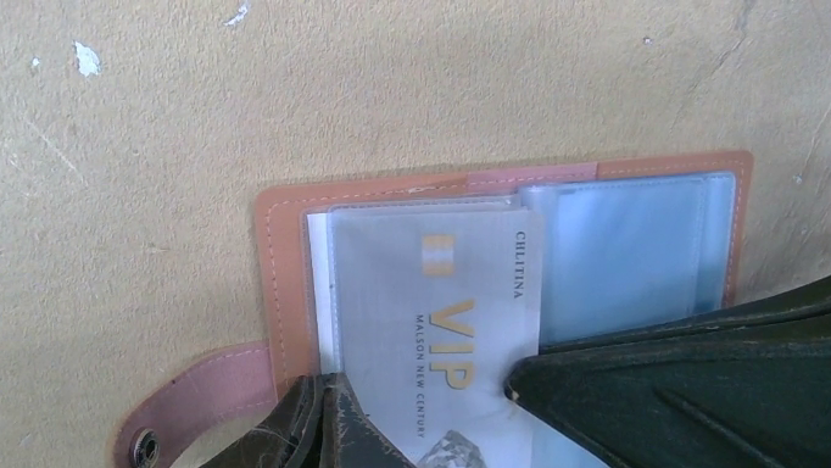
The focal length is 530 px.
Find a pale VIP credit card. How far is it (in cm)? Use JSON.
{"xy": [435, 279], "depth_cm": 14.3}
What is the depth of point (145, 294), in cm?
13.8
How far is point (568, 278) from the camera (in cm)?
15.9
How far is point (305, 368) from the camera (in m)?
0.151
